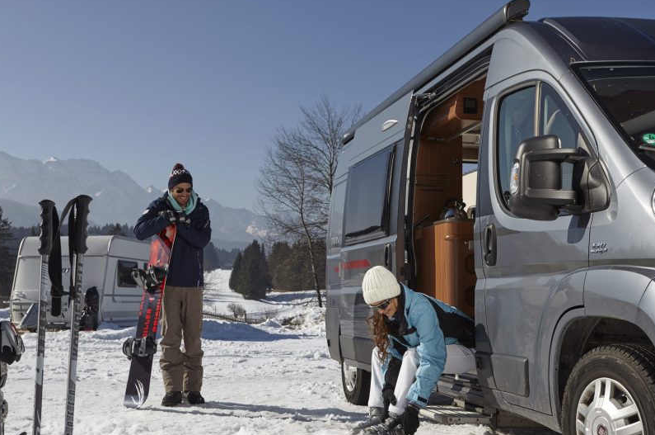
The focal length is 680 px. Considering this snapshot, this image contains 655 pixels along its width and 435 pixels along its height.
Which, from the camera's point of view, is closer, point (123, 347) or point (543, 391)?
point (543, 391)

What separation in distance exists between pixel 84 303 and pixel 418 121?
10.2 ft

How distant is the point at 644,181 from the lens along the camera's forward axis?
110 inches

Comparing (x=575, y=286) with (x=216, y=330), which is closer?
(x=575, y=286)

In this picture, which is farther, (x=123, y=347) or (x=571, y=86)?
(x=123, y=347)

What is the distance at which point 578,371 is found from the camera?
3109 mm

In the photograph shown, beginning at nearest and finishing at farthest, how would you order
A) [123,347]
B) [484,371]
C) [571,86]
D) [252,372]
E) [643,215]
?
[643,215], [571,86], [484,371], [123,347], [252,372]

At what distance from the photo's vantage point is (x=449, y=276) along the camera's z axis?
16.4 ft

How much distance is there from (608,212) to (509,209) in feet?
2.74

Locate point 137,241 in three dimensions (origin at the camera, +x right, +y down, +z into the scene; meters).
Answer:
(-5.61, 0.70, 19.77)

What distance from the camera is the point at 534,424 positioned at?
424 centimetres

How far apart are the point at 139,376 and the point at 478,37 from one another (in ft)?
13.0

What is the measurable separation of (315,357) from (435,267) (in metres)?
6.22

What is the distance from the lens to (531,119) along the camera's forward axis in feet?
12.1

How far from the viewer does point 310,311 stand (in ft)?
85.8

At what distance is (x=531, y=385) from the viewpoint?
137 inches

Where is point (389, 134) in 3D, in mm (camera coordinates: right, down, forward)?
(517, -696, 5685)

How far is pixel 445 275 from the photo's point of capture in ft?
16.6

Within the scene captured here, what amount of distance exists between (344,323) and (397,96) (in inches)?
81.7

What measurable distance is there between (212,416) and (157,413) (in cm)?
48

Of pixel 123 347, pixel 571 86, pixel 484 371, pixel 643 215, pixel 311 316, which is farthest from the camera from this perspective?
pixel 311 316

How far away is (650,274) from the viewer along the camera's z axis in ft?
8.82

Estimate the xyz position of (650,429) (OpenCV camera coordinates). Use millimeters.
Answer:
(1274, 836, 2679)
